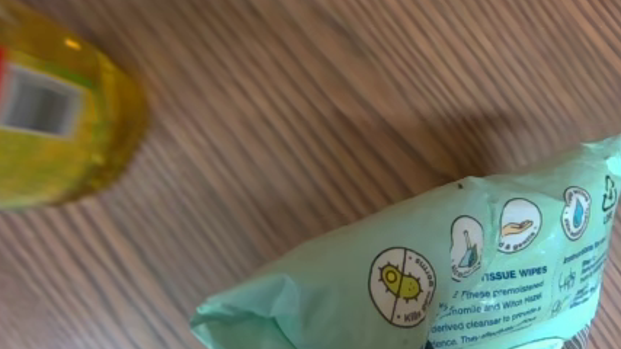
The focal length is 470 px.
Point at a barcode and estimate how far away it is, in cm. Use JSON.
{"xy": [42, 101], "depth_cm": 13.2}
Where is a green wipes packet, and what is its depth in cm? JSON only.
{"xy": [466, 271], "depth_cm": 9.3}
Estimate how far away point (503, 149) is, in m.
0.20
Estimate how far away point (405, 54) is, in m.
0.20
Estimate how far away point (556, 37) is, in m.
0.20
